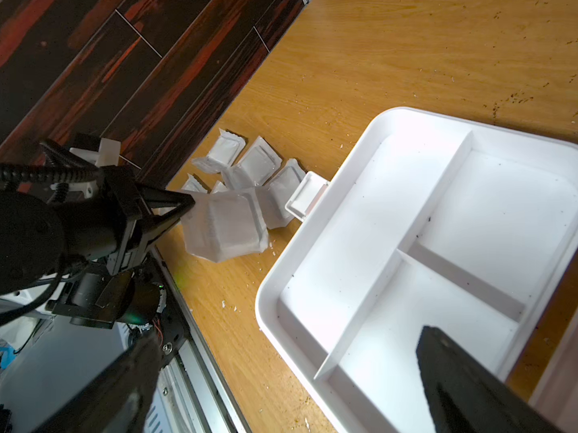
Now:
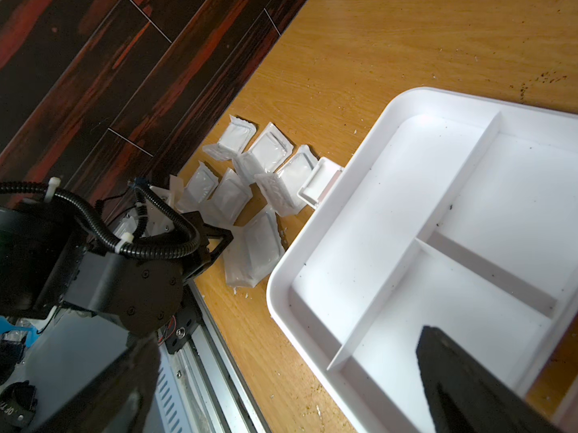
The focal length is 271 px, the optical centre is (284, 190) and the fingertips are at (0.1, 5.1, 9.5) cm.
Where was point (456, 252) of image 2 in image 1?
[434, 262]
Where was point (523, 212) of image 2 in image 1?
[494, 224]
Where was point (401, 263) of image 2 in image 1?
[383, 274]
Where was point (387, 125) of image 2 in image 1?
[370, 141]
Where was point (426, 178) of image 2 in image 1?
[406, 191]
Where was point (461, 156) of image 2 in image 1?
[438, 172]
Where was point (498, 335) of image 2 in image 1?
[473, 340]
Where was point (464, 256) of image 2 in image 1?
[441, 265]
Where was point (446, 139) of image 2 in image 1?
[424, 155]
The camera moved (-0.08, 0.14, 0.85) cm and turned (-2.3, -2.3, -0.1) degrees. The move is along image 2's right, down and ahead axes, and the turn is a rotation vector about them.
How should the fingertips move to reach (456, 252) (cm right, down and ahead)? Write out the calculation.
In image 1: (434, 262)
Lens distortion: small
With the camera's turn undone = (434, 262) rotated by (2.3, 2.3, 0.1) degrees = (447, 252)
Parallax in x = 447 - 456 = -9 px, too small to triangulate
Estimated depth ≈ 18.2 cm
Right of the camera ≈ 11.6 cm
Down from the camera ≈ 3.9 cm
Offset = (right, down, depth) - fingertips = (11.6, 3.9, 18.2) - (0.1, 5.1, 9.5) = (11.5, -1.2, 8.7) cm
Is that point where the fingertips would close? no
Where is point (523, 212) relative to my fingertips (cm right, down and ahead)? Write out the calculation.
In image 1: (494, 224)
Lens distortion: small
With the camera's turn undone = (494, 224) rotated by (2.3, 2.3, 0.1) degrees = (511, 214)
Parallax in x = 511 - 523 = -12 px
Pixels from centre = 511 - 284 = 227 px
Depth = (focal length × move right - pixels from centre × move ahead) / parallax = (271 × (-0.08) - 227 × 0.85) / (-12) = (-21.68 - 192.95) / (-12) = -214.63 / (-12) = 17.9 cm
Right of the camera = (x - centre x) × depth / focal length = (523 - 284) × 17.9 / 271 = 15.8 cm
Down from the camera = (y - centre y) × depth / focal length = (212 - 190) × 17.9 / 271 = 1.5 cm
Offset = (right, down, depth) - fingertips = (15.8, 1.5, 17.9) - (0.1, 5.1, 9.5) = (15.7, -3.6, 8.4) cm
Is that point where the fingertips would close? no
